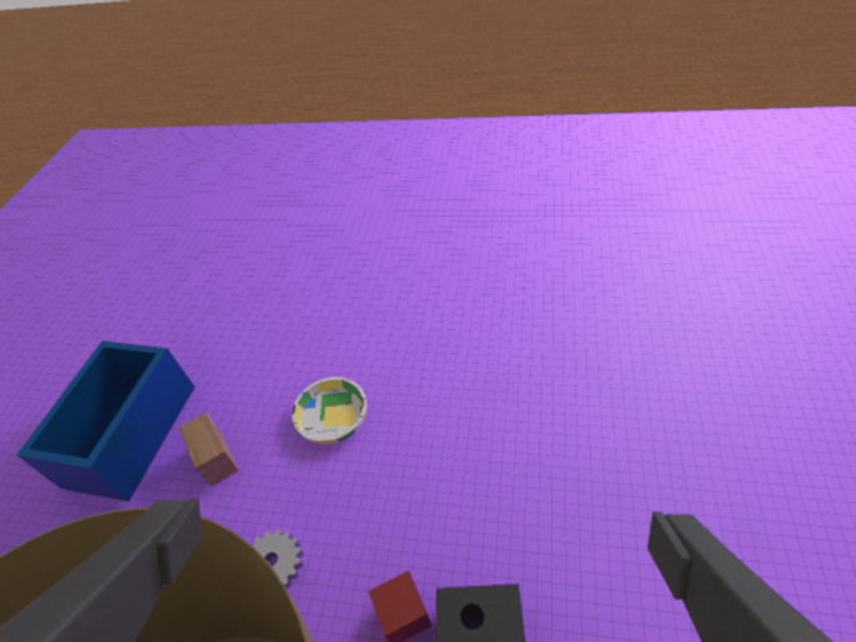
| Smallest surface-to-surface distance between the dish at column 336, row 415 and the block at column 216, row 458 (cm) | 7.0 |
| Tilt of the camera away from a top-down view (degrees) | 42 |
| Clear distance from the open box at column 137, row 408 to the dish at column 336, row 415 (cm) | 13.9 |
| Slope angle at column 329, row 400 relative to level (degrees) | 0 |
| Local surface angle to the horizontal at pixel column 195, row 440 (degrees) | 0 |
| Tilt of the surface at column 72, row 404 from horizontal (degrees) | 90 |
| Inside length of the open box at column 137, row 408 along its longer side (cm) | 12.9 |
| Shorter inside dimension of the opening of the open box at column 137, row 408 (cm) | 6.9 |
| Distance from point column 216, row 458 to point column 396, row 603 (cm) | 23.2 |
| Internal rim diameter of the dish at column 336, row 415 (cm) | 7.5 |
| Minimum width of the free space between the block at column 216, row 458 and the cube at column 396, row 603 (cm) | 20.4 |
